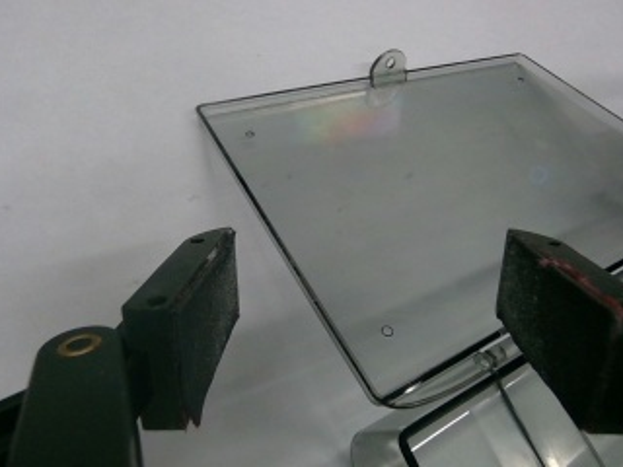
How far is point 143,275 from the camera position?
13.4 cm

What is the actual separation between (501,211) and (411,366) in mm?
86

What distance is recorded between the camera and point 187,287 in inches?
2.67

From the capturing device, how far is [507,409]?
0.472ft

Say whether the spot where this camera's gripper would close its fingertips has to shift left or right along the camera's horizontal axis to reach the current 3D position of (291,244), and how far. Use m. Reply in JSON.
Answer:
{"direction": "left", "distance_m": 0.021}

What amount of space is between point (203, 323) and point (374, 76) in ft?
0.523

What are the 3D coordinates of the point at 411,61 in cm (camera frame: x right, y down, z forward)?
(5.1, -8.7, 21.1)

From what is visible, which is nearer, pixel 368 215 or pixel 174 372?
pixel 174 372

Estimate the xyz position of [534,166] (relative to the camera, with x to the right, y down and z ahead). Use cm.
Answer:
(10.9, -3.3, 20.2)

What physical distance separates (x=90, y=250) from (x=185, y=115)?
0.202 ft

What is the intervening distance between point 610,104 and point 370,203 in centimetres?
18.5

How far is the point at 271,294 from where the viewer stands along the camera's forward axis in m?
0.142

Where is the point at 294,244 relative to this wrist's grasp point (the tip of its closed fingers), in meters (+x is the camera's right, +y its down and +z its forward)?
(-0.020, -0.004, 0.039)

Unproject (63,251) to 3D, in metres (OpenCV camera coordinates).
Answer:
(-0.075, 0.006, 0.130)

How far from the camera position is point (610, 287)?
62mm

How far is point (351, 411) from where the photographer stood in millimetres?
132

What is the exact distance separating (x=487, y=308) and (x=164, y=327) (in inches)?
5.23

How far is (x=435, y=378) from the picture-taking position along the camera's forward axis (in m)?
0.097

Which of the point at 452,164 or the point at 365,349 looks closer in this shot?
the point at 365,349

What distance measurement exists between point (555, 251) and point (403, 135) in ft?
0.398

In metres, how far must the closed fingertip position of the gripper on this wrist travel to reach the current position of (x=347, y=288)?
0.038

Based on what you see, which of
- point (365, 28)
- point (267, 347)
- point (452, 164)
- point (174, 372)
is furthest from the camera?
point (365, 28)

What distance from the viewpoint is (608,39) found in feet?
0.904

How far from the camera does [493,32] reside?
9.49 inches

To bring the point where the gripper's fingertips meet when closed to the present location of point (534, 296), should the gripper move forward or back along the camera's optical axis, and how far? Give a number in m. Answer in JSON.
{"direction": "back", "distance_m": 0.038}

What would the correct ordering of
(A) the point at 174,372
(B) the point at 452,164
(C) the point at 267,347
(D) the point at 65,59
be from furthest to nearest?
1. (B) the point at 452,164
2. (D) the point at 65,59
3. (C) the point at 267,347
4. (A) the point at 174,372
